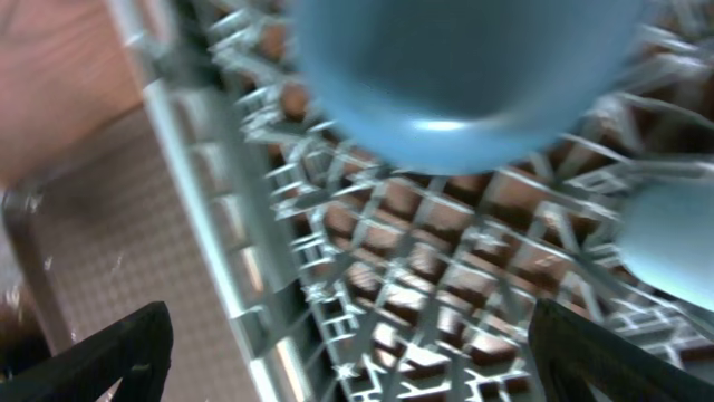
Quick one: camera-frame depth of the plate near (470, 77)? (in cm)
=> 18
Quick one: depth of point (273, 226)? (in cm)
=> 29
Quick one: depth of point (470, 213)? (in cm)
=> 27
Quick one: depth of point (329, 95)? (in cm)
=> 20
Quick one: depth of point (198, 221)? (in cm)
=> 23
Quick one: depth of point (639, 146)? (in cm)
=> 24
